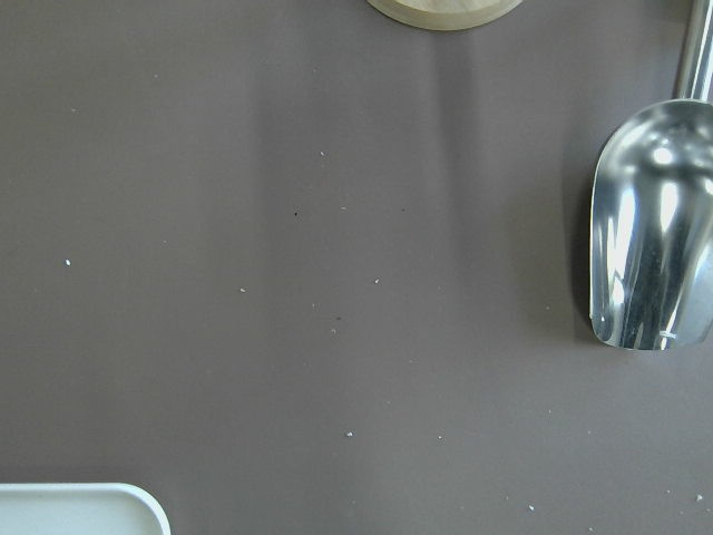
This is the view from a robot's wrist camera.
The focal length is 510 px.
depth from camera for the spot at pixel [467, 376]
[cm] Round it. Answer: 32
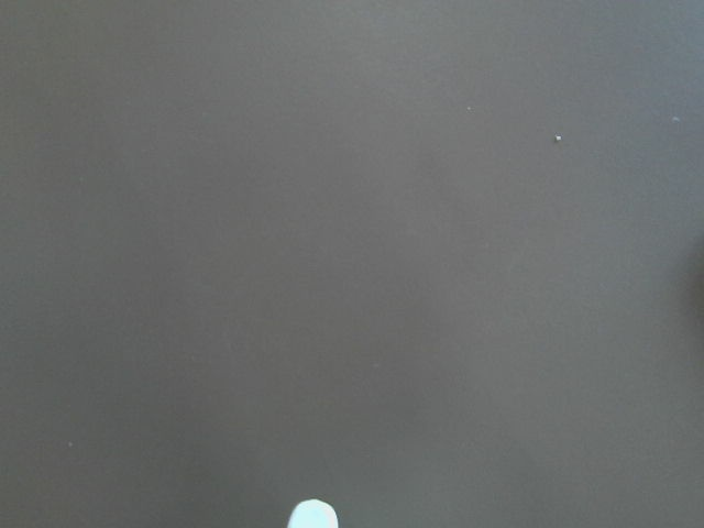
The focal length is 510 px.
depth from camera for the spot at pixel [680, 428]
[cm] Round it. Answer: 22
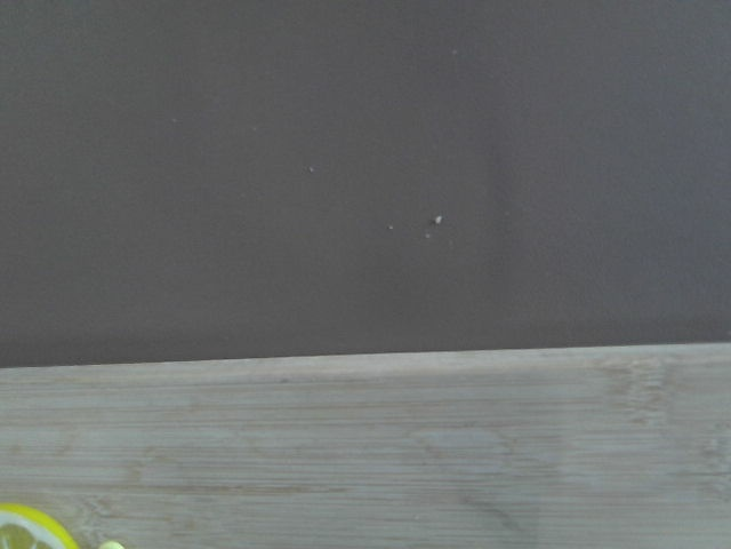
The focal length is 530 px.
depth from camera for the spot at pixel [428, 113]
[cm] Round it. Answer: 17
